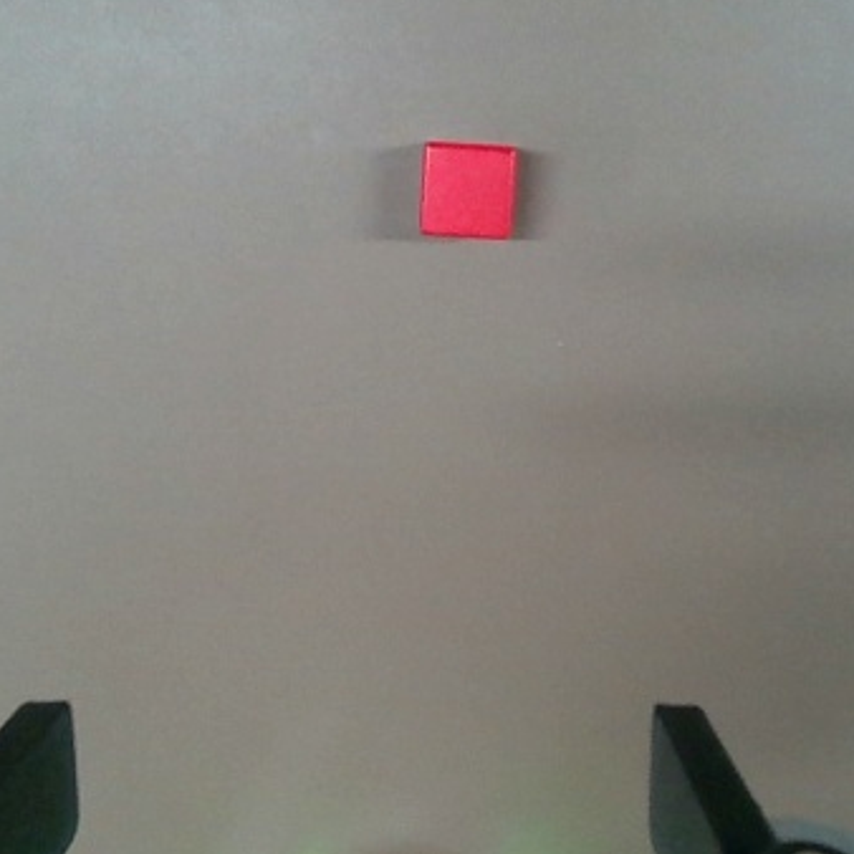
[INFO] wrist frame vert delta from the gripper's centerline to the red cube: up by 14.2cm
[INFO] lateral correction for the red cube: right
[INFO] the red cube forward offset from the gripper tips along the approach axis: 38.6cm
